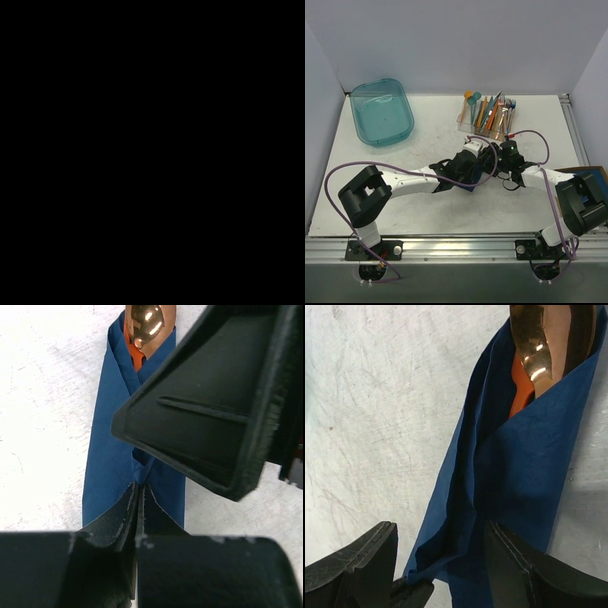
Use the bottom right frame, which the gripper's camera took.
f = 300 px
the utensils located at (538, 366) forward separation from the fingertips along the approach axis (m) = 0.046
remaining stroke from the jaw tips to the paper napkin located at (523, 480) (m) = 0.021
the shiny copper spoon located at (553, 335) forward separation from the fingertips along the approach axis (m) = 0.045
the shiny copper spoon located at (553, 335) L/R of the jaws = right
